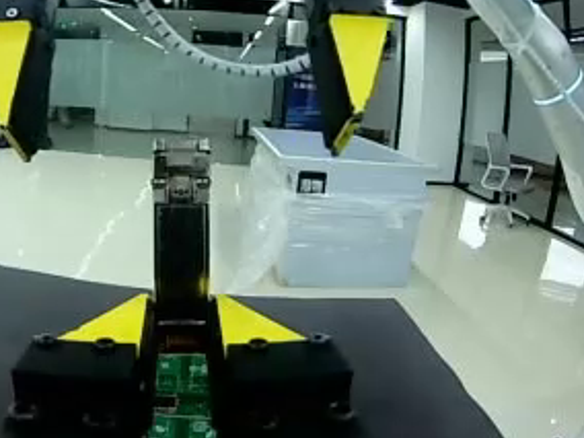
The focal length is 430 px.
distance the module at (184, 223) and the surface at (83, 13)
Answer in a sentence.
The actual distance between the module at (184, 223) and the surface at (83, 13) is close to 5.90 meters.
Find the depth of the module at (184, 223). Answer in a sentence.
The module at (184, 223) lies at roughly 0.12 meters from the camera.
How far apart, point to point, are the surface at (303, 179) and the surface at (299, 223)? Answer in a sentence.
The surface at (303, 179) and the surface at (299, 223) are 0.23 meters apart.
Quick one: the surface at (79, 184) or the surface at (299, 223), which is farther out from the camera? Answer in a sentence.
When the surface at (299, 223) and the surface at (79, 184) are compared by camera distance, the farther is the surface at (79, 184).
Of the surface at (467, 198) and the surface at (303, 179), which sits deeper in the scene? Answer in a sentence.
Between the surface at (467, 198) and the surface at (303, 179), the more distant from the lens is the surface at (467, 198).
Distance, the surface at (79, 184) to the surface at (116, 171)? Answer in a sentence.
The Euclidean distance from the surface at (79, 184) to the surface at (116, 171) measures 0.69 meters.
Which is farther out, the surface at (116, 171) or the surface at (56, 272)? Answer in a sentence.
Measured from the camera, the farther of the surface at (116, 171) and the surface at (56, 272) is the surface at (116, 171).
